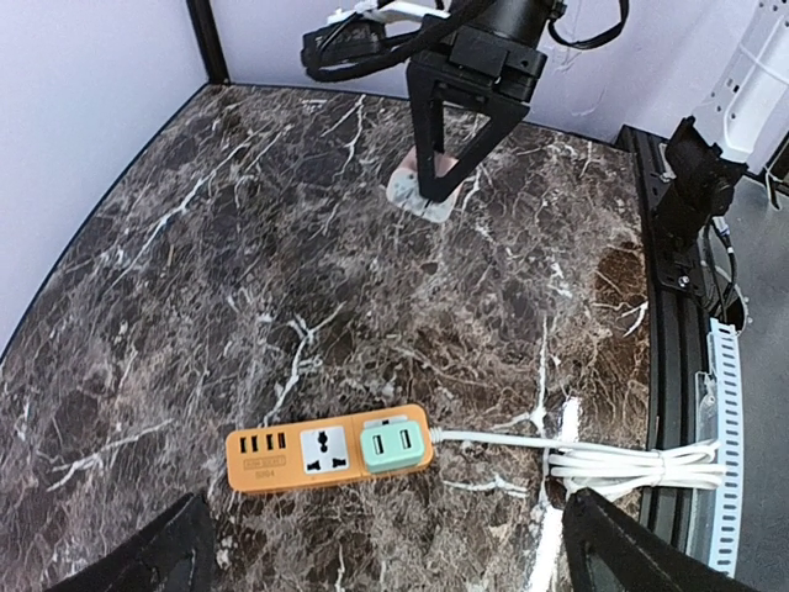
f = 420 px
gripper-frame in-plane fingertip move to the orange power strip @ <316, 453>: left: 0.055 m, then down: 0.142 m
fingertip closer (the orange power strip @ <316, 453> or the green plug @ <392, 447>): green plug
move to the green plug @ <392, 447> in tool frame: right: 0.002 m, then down: 0.106 m, then forward: 0.136 m
